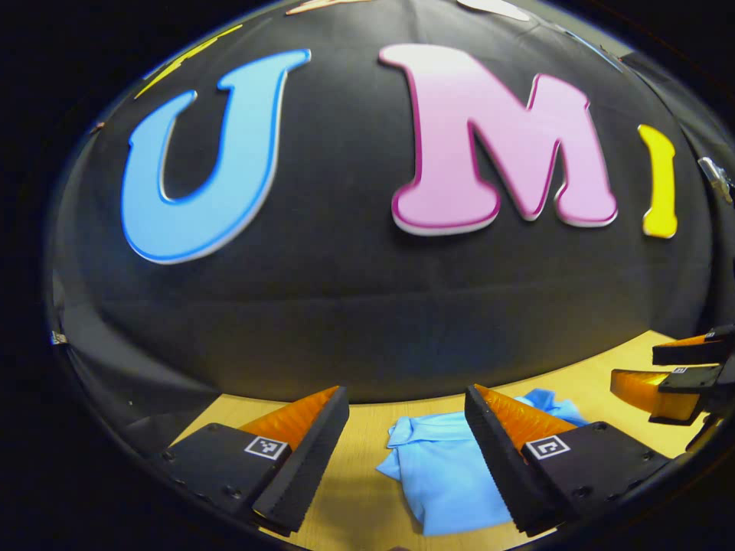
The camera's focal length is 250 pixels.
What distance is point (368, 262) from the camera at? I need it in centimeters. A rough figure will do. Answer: The camera is 26 cm from point (368, 262).
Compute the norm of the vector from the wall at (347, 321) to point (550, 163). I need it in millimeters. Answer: Just about 330 mm.
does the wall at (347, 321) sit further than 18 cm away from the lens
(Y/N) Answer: Y
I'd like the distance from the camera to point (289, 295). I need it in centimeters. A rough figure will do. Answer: Somewhere near 27 cm.
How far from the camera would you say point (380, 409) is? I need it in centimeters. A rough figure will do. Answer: Point (380, 409) sits about 37 cm away.
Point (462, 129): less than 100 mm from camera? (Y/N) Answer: N
